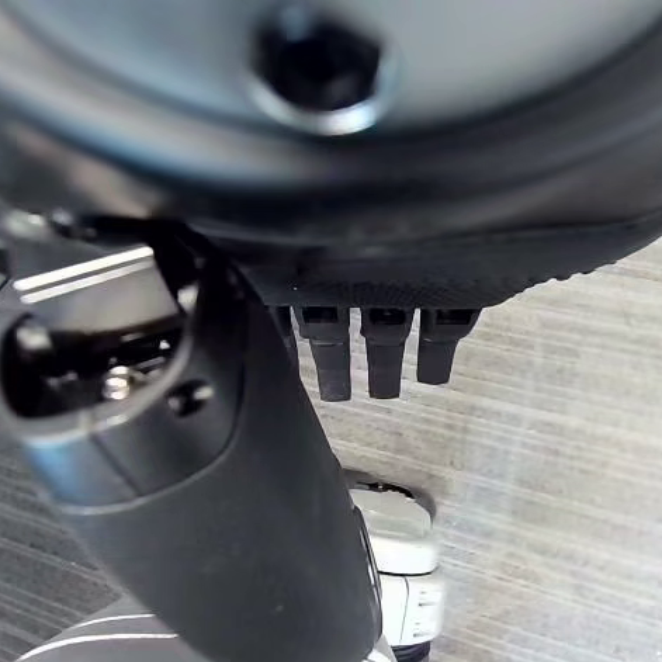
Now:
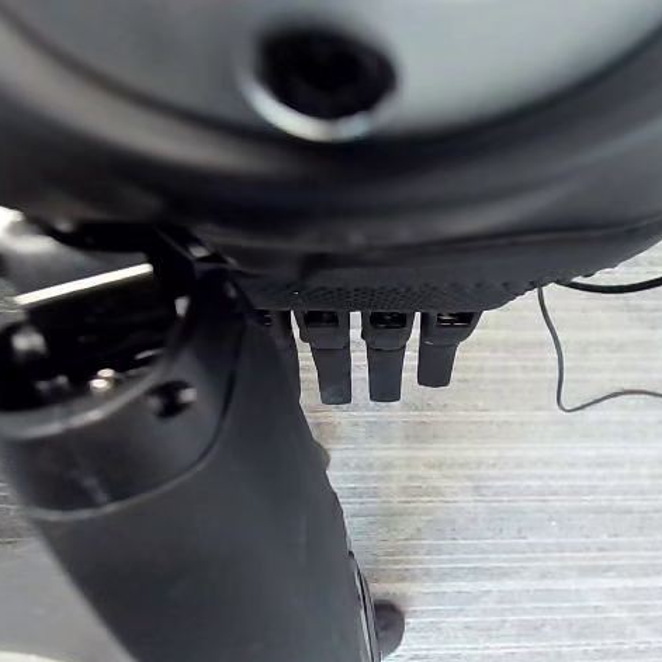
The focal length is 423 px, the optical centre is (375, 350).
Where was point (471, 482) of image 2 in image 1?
[572, 578]
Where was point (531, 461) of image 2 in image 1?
[644, 575]
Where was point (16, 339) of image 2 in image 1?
on the gripper
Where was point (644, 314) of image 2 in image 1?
out of view
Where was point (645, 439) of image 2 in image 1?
out of view
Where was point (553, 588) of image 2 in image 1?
out of view
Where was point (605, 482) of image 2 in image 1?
out of view
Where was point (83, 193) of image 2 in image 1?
on the gripper
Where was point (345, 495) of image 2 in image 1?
[436, 550]
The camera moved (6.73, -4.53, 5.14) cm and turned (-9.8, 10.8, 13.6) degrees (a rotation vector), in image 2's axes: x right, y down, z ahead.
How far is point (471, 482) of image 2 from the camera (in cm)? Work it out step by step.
Match in image 1: (572, 578)
Lens distortion: small
Without the rotation = (572, 578) rotated by (9.8, -10.8, -13.6) degrees = (506, 444)
Disparity in y = 444 - 482 = -38 px
Pixels from centre = 444 - 350 = 94 px
Depth = (focal length * move down - pixels from centre * move ahead) / disparity = (423 * (-4.53) - 94 * 5.14) / (-38) = (-1916.19 - 483.16) / (-38) = -2399.35 / (-38) = 63.1 cm
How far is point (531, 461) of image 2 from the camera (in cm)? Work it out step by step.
Match in image 1: (644, 575)
Lens distortion: small
Without the rotation = (644, 575) rotated by (9.8, -10.8, -13.6) degrees = (562, 424)
Disparity in y = 424 - 461 = -37 px
Pixels from centre = 424 - 350 = 74 px
Depth = (focal length * move down - pixels from centre * move ahead) / disparity = (423 * (-4.53) - 74 * 5.14) / (-37) = (-1916.19 - 380.36) / (-37) = -2296.55 / (-37) = 62.1 cm
